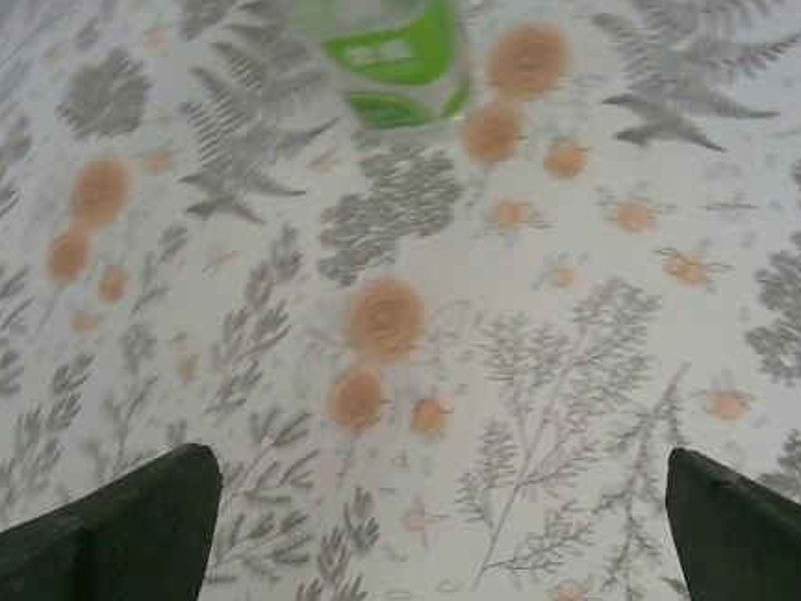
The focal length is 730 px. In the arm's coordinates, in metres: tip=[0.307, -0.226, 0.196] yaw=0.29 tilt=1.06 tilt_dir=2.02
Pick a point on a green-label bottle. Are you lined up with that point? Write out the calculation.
Green-label bottle: at (384, 26)
Spot straight below the gripper: (555, 479)
Offset right in the picture ≈ -0.048 m
Offset up in the picture ≈ 0.170 m
Picture right, in the arm's axes = (cos(yaw), sin(yaw)) = (cos(0.29), sin(0.29)) = (0.958, 0.286)
Picture up, in the arm's axes = (-sin(yaw), cos(yaw)) = (-0.286, 0.958)
Move = offset right * picture right + offset up * picture up = -0.048 * (0.958, 0.286) + 0.170 * (-0.286, 0.958) = (-0.095, 0.149) m
Target = tip + move = (0.307, -0.226) + (-0.095, 0.149) = (0.212, -0.077) m
Distance to move = sqrt((-0.095)^2 + 0.149^2) = 0.177 m
Lined up (within 0.02 m)? 0.177 >= 0.02, so no
